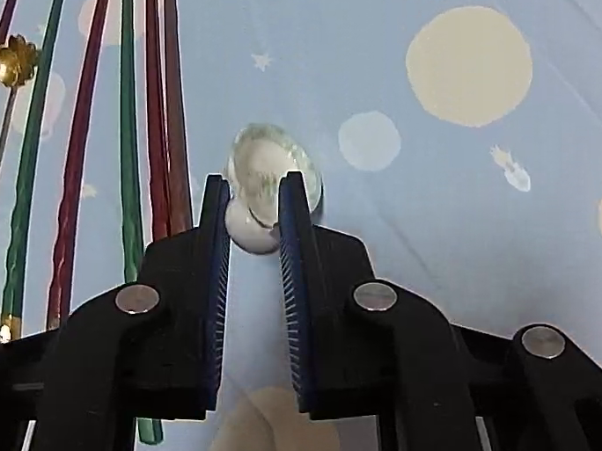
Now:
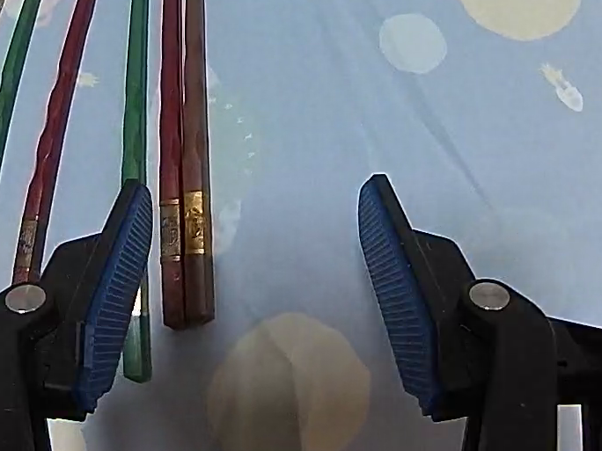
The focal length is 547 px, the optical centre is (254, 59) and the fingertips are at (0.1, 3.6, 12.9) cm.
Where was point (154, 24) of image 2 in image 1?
[141, 135]
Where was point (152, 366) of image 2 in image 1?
[163, 431]
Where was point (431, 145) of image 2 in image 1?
[388, 237]
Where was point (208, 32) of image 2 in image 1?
[187, 144]
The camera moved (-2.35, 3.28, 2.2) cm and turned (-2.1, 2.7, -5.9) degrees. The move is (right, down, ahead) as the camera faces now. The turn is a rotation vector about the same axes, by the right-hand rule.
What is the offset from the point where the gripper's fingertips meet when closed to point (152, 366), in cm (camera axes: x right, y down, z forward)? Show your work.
In image 1: (163, 431)
Lens distortion: too large to triangulate
Estimated depth ~ 14.1 cm
Right of the camera ~ -3.0 cm
Down from the camera ~ 9.1 cm
Offset = (right, down, depth) - fingertips = (-3.0, 9.1, 14.1) - (0.1, 3.6, 12.9) = (-3.1, 5.5, 1.2) cm
Is that point where the fingertips would close? no
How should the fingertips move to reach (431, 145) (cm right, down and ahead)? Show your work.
In image 1: (388, 237)
Lens distortion: large, but it mostly cancels out here
Corrected for the turn = (388, 237) rotated by (2.1, -2.7, 5.9) degrees = (342, 225)
Parallax in x = 342 - 431 = -89 px
Pixels from centre = 342 - 254 = 88 px
Depth = (focal length * move right - pixels from centre * move ahead) / parallax = (547 * (-2.35) - 88 * 2.2) / (-89) = (-1285.45 - 193.6) / (-89) = -1479.05 / (-89) = 16.6 cm
Right of the camera ~ 5.6 cm
Down from the camera ~ 2.7 cm
Offset = (right, down, depth) - fingertips = (5.6, 2.7, 16.6) - (0.1, 3.6, 12.9) = (5.5, -0.9, 3.7) cm
Is that point where the fingertips would close? no
